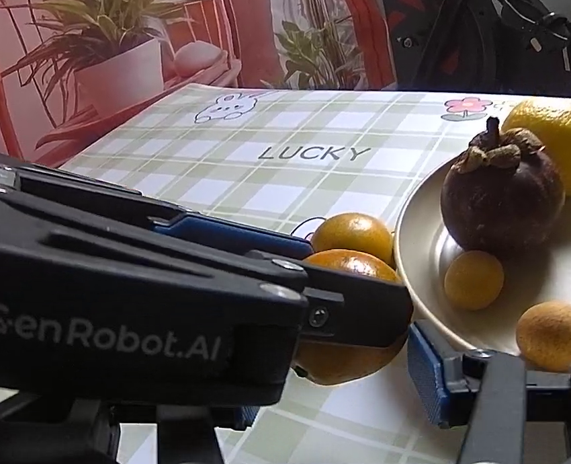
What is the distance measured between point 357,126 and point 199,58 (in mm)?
441

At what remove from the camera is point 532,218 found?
0.640 feet

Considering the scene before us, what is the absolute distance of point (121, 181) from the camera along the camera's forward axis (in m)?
0.44

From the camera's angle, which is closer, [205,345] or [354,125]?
[205,345]

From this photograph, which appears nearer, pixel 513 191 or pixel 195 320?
pixel 195 320

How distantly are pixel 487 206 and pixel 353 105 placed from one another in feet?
0.89

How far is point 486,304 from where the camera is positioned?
0.20 metres

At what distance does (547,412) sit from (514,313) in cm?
12.5

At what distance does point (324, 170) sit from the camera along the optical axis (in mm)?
359

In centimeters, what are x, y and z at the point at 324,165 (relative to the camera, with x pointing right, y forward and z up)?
(2.8, 36.4, 4.8)

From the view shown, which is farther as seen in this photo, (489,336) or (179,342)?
(489,336)

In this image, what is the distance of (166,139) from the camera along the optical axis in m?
0.50

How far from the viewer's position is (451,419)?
0.308 ft

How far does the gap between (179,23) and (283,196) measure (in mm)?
507

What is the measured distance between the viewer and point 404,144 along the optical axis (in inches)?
14.21

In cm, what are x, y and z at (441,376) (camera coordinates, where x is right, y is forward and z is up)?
(3.2, 9.9, -3.1)

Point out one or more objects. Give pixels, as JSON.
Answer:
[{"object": "orange", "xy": [350, 356]}]

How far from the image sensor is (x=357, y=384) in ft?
0.66
